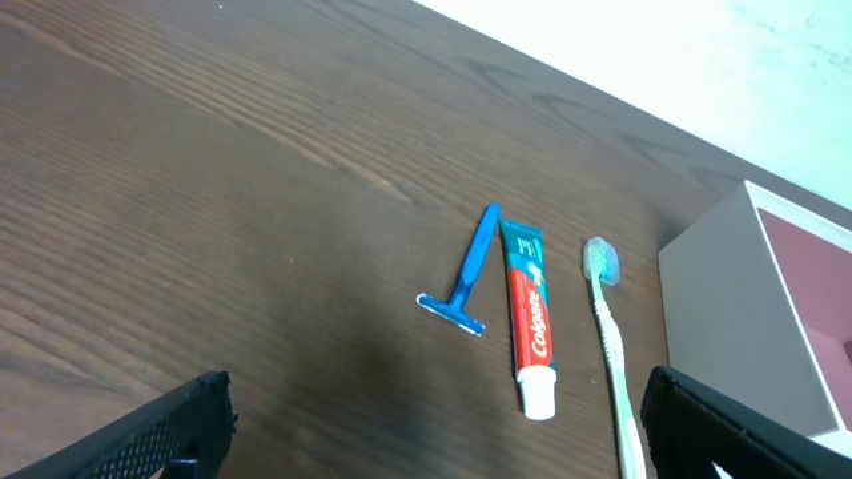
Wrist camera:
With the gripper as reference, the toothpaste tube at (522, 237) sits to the right.
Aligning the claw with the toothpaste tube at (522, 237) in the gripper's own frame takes 68 mm to the right and 65 mm down.
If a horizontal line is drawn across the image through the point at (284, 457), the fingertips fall above it.
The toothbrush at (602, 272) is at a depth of 324 mm.
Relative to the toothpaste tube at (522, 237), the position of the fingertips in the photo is lower.
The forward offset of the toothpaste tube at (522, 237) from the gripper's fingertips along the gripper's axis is 215 mm.
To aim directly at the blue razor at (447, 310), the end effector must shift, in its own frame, down.
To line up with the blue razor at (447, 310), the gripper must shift right.
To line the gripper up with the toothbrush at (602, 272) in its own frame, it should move 130 mm to the right and 92 mm down.
